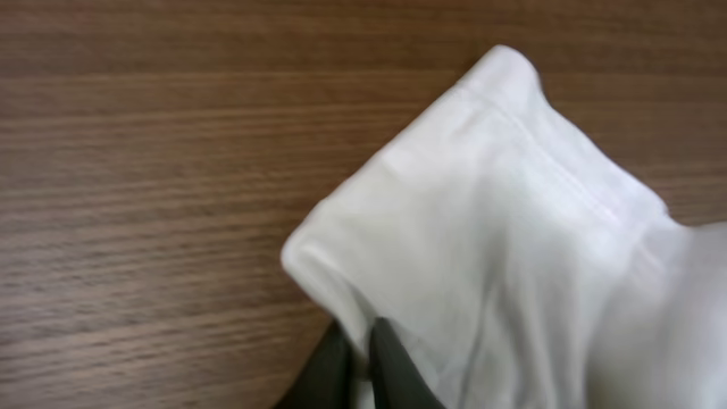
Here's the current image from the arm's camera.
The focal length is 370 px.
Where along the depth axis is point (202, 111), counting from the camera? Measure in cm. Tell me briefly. Close to 11.4 cm.
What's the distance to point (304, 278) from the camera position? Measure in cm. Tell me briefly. Somewhere near 10.4 cm.
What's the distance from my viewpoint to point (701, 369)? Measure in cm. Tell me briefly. Depth: 11.9 cm.
